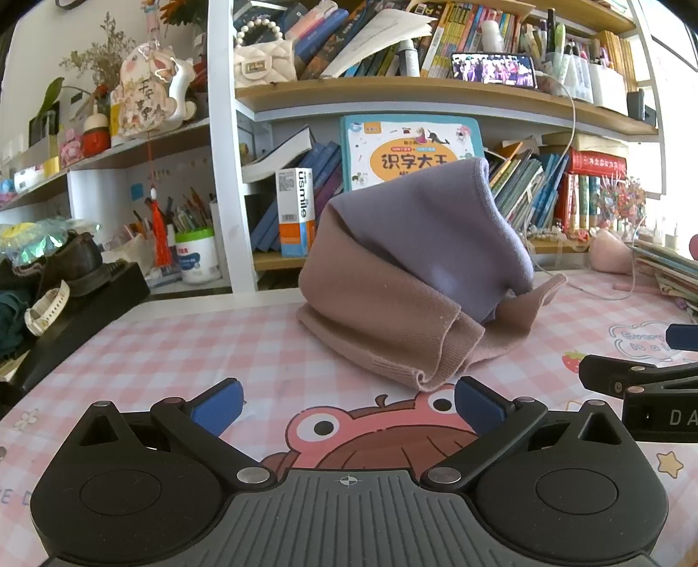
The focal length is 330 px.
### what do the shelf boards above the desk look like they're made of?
They look like wood or a wood-effect board.

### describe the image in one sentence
A black gripper with blue pads is open over a desk with a pink checked cover, facing a crumpled purple and brownish-pink cloth in front of shelves packed with books and odds and ends.

### From this vantage point, how far off is the pink checked bench @ (174, 349)? No need to be exact. Reply in plain English.
It's about 33cm away.

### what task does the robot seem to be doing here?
Probably picking up or folding cloth

### Which is more close to camera, pixel (441, 377) or pixel (166, 168)? Reply in plain English.
It's pixel (441, 377).

